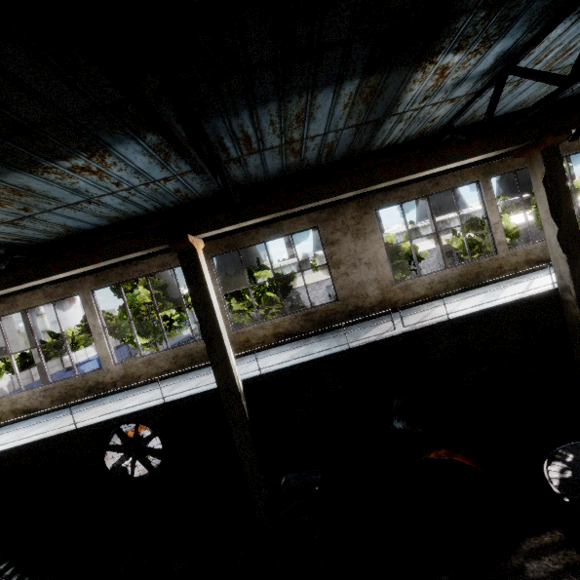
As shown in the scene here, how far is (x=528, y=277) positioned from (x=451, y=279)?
7.69ft

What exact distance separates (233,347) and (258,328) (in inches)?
41.5

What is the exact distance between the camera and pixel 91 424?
8.15 m

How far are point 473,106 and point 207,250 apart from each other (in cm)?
915

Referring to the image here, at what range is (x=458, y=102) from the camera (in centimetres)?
827

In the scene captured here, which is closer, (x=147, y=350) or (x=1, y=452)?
(x=1, y=452)

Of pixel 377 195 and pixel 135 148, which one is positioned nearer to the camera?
pixel 135 148

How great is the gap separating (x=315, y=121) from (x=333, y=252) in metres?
4.34

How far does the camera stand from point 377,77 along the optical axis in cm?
602

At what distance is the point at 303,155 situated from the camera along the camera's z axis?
29.5ft

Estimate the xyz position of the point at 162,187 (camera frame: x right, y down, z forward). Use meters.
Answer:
(-3.46, -2.79, 8.52)

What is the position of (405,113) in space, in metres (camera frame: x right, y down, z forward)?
(3.04, -4.65, 8.03)

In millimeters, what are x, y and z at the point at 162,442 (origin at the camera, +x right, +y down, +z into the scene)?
(-4243, 5065, 10650)

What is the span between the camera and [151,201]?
931cm

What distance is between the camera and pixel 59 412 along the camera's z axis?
1033 centimetres

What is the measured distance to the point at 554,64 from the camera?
7555 mm

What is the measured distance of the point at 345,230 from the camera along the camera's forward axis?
10387mm

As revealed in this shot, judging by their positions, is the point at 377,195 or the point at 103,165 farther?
the point at 377,195

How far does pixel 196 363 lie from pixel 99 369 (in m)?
3.23

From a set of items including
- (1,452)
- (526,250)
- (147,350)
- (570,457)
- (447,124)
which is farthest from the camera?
(147,350)

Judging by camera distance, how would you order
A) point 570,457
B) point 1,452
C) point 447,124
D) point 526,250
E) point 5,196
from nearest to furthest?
point 570,457
point 5,196
point 1,452
point 447,124
point 526,250

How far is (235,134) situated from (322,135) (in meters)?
2.48

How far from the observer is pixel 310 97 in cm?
610
